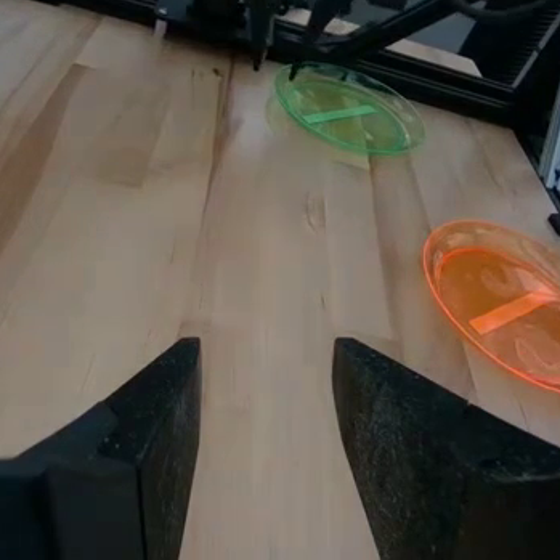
Are the gripper fingertips closer than 19 cm to the orange plate at (x=522, y=296)? Yes or no? No.
